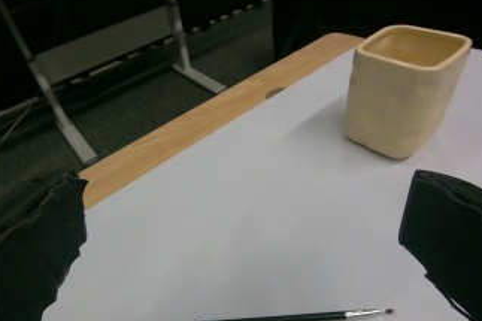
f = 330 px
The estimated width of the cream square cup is 10 cm.
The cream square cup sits 31 cm from the camera.
